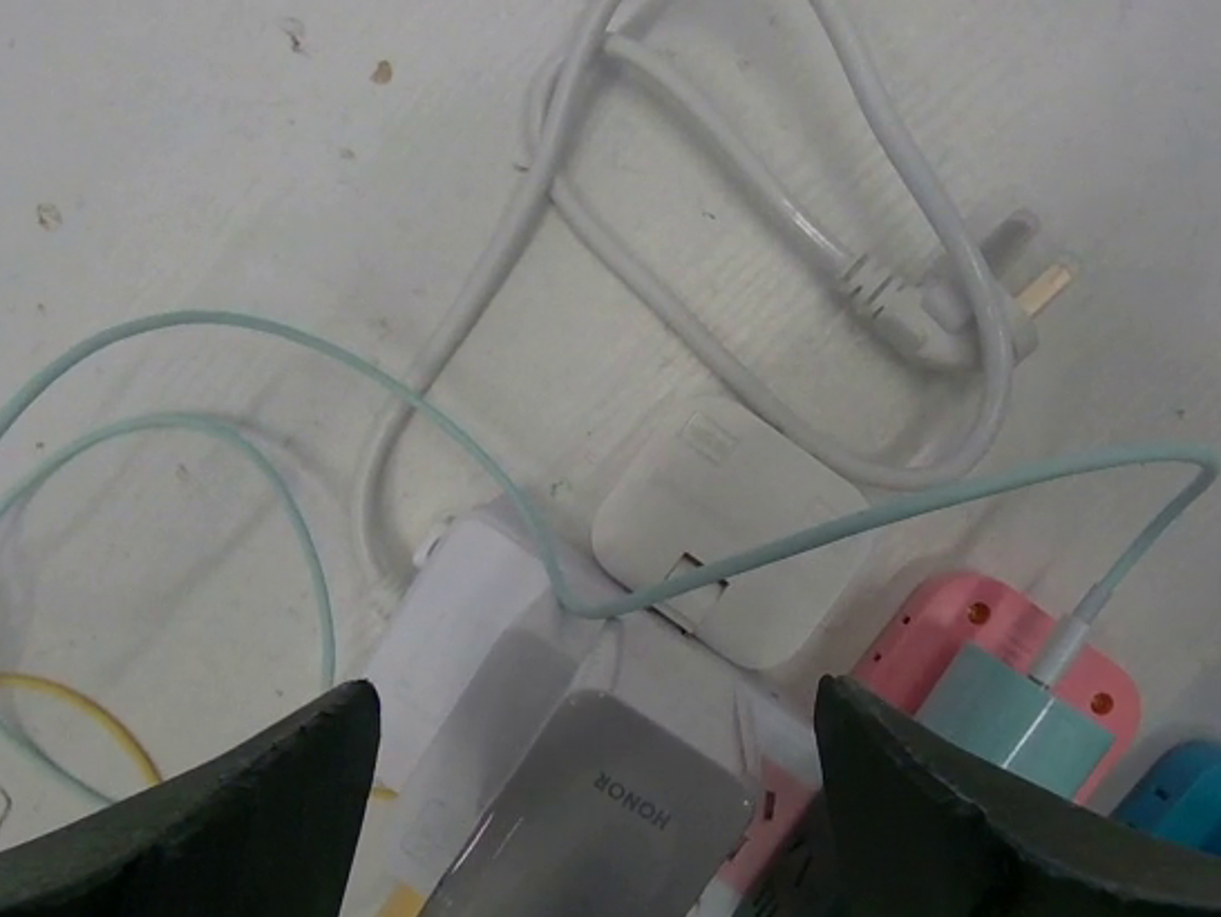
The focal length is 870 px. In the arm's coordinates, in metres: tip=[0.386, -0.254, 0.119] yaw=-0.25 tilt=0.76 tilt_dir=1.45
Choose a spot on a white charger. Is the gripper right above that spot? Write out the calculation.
White charger: at (718, 486)
Going straight down, the gripper lands at: (599, 687)
Offset right in the picture ≈ 0.018 m
Offset up in the picture ≈ 0.031 m
Picture right, in the arm's axes = (cos(yaw), sin(yaw)) = (cos(-0.25), sin(-0.25)) = (0.969, -0.247)
Picture up, in the arm's axes = (-sin(yaw), cos(yaw)) = (0.247, 0.969)
Move = offset right × picture right + offset up × picture up = 0.018 × (0.969, -0.247) + 0.031 × (0.247, 0.969) = (0.025, 0.026) m
Target = tip + move = (0.386, -0.254) + (0.025, 0.026) = (0.411, -0.228) m
Length of the move = √(0.025² + 0.026²) = 0.036 m
Lined up (within 0.02 m)? 0.036 ≥ 0.02, so no
